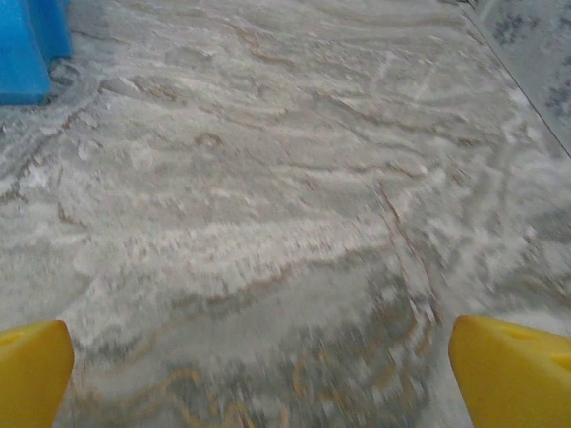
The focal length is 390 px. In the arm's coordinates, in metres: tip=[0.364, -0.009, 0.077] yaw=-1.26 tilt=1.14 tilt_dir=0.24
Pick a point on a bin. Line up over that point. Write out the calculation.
Bin: pixel (1, 45)
Where the gripper would land: (241, 393)
Gap right in the picture ≈ -0.109 m
Gap up in the picture ≈ 0.121 m
Picture right, in the arm's axes = (cos(yaw), sin(yaw)) = (cos(-1.26), sin(-1.26)) = (0.306, -0.952)
Picture up, in the arm's axes = (-sin(yaw), cos(yaw)) = (0.952, 0.306)
Move = gap right × picture right + gap up × picture up = -0.109 × (0.306, -0.952) + 0.121 × (0.952, 0.306) = (0.082, 0.141) m
Goal = tip + move = (0.364, -0.009) + (0.082, 0.141) = (0.446, 0.132) m
Length of the move = √(0.082² + 0.141²) = 0.163 m
Lined up before moving (within 0.02 m)? 0.163 ≥ 0.02, so no
